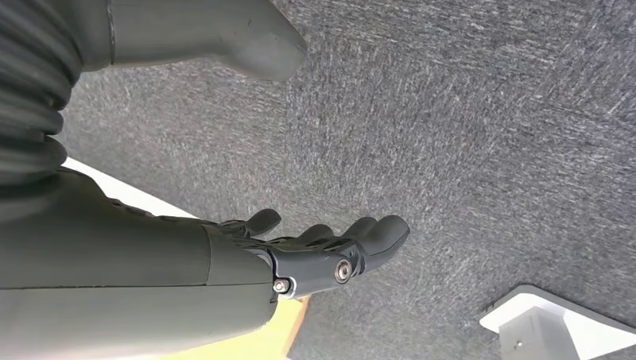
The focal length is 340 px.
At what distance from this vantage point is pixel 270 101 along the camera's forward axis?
2.992ft

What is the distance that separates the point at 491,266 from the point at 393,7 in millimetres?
801

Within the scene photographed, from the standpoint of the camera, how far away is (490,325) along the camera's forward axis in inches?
47.07

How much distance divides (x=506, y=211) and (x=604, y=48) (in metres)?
0.423

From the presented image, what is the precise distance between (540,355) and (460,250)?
34.0 centimetres

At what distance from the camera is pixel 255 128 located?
100.6 cm

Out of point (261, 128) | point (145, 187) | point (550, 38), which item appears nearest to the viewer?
point (550, 38)

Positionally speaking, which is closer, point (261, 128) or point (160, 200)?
point (261, 128)

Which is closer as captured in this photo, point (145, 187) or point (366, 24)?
point (366, 24)

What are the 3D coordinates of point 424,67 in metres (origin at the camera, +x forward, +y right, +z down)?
(0.699, 0.215, -0.228)

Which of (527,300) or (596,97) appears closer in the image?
(596,97)

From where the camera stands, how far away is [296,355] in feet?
8.261

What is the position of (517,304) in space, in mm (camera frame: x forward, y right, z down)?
(1066, 624, 390)

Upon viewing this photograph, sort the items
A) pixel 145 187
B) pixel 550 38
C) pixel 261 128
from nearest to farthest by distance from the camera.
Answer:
pixel 550 38 → pixel 261 128 → pixel 145 187

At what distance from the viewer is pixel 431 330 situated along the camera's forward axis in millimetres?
1457

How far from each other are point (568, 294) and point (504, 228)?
0.322m

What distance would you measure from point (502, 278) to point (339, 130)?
689mm

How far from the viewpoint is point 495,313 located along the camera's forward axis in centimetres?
113.6

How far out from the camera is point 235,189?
1.268 metres

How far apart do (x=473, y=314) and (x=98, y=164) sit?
1.717 m

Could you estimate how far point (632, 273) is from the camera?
33.91 inches

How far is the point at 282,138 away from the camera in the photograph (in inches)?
39.12

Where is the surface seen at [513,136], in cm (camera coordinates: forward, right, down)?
(72.9, 41.3, -9.2)
